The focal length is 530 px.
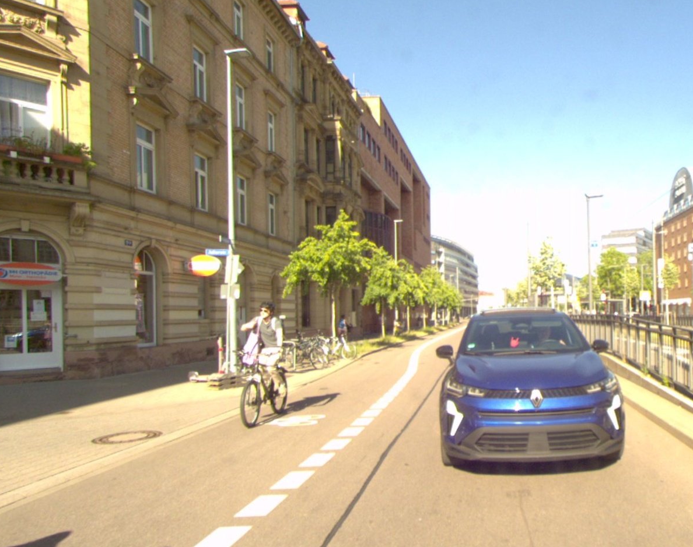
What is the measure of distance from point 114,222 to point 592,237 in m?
13.4

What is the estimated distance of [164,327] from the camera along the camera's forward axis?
61.9ft

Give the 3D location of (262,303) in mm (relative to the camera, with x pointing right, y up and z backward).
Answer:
(-3211, -1409, -25081)

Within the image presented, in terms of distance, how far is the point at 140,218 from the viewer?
1756 centimetres

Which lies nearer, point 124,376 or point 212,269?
point 124,376

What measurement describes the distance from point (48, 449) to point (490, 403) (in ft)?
21.5

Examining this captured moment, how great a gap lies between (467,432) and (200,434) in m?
5.41

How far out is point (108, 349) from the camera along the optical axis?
16306mm

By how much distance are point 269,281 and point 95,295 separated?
1024cm

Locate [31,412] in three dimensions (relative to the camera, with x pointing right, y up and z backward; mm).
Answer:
(-5584, -2693, -11798)

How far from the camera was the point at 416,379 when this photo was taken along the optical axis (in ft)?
45.7

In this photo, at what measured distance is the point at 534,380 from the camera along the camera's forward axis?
4.63 meters

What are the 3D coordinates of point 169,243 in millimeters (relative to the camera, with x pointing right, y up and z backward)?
(-5126, 837, -19069)

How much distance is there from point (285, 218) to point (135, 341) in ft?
39.9

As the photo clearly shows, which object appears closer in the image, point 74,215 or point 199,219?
point 74,215

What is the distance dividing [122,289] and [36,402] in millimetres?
4664

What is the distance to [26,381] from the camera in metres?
15.0

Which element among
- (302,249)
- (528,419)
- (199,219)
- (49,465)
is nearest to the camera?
(528,419)

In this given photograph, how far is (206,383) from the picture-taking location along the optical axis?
1405 centimetres

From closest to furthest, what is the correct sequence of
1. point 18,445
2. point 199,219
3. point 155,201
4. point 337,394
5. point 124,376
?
point 18,445, point 337,394, point 124,376, point 155,201, point 199,219

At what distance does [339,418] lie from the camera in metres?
9.11

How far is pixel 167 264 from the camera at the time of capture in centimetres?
1892

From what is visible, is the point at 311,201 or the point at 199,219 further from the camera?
the point at 311,201
